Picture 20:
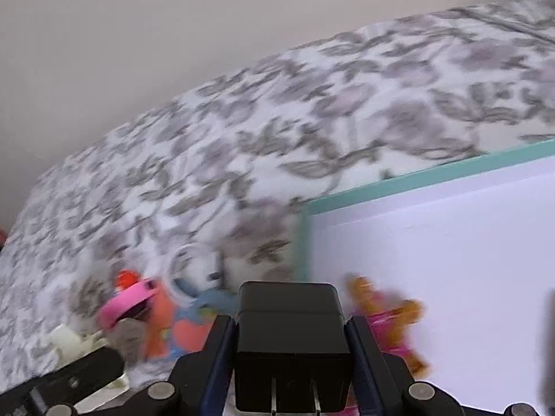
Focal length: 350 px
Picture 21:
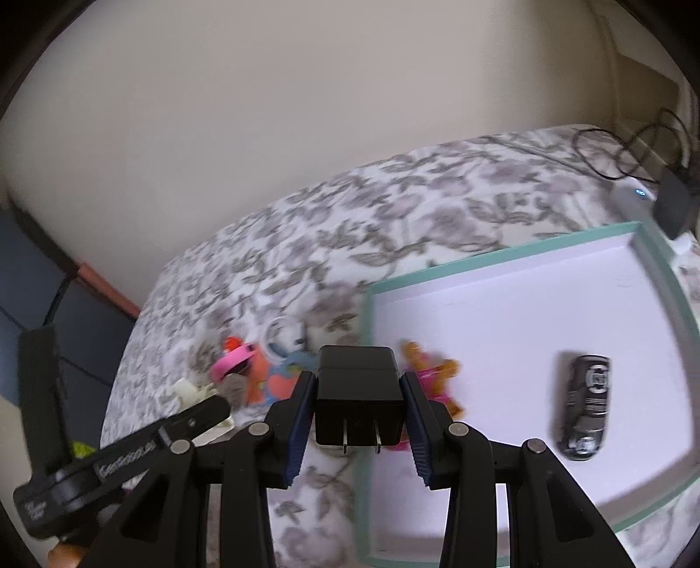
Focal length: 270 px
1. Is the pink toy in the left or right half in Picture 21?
Left
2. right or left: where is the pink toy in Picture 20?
Left
